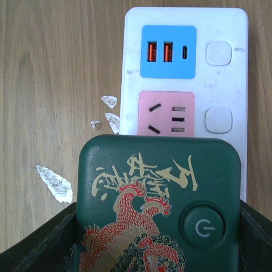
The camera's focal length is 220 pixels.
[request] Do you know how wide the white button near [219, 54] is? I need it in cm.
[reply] 1.5 centimetres
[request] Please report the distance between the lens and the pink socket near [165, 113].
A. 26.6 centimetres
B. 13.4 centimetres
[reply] B
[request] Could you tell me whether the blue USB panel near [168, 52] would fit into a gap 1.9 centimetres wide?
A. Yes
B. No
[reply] B
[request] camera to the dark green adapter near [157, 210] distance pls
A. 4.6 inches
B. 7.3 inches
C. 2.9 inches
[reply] C
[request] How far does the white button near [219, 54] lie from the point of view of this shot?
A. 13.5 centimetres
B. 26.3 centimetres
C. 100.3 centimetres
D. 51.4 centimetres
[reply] A
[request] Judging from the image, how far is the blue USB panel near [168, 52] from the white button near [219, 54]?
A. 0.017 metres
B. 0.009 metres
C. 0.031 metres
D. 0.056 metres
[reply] C
